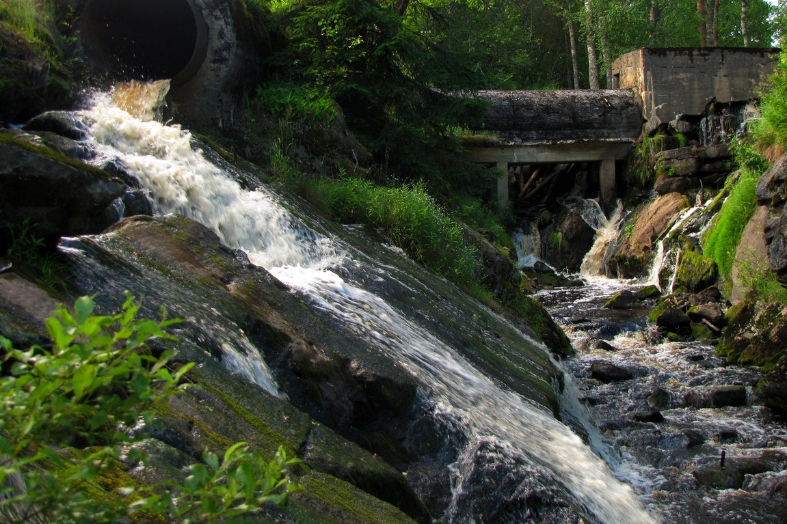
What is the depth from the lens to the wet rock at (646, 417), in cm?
796.9
